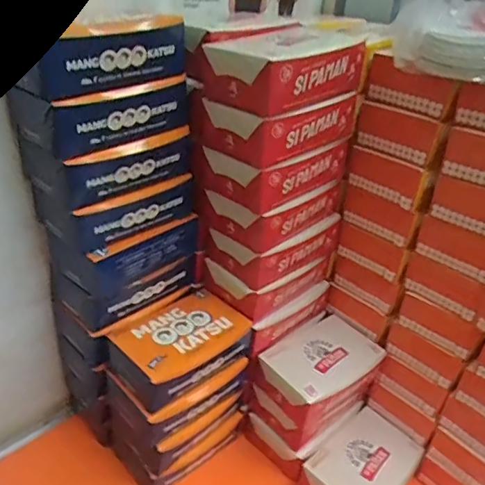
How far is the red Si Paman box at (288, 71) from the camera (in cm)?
59.9
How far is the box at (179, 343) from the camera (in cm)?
68.8
